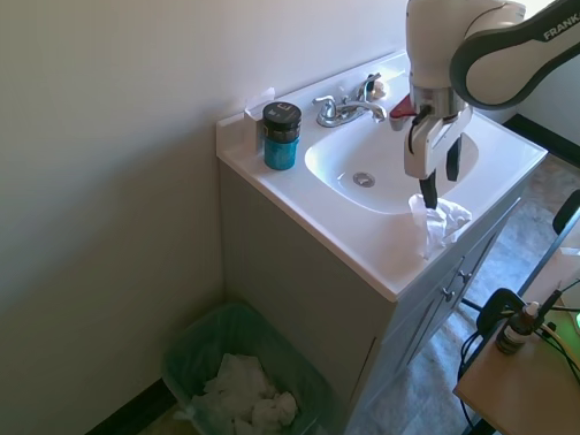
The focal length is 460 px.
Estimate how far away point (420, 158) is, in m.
0.666
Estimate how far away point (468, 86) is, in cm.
54.5
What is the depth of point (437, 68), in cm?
63.4
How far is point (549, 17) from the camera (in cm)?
48.7
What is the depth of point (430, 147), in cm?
68.5
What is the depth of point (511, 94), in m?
0.534
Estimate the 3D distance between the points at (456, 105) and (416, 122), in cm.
7.0
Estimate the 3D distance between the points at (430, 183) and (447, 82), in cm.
16.9
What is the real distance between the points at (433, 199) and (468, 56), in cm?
28.8
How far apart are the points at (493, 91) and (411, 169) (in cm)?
18.7
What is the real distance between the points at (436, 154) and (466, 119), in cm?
11.9
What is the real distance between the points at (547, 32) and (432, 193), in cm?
32.4
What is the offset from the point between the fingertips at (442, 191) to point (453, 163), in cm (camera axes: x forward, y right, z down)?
0.1, 2.1, -4.9
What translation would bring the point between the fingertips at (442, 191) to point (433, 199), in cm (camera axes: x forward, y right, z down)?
-4.7, -2.7, 1.3
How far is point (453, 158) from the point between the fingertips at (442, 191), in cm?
6.2
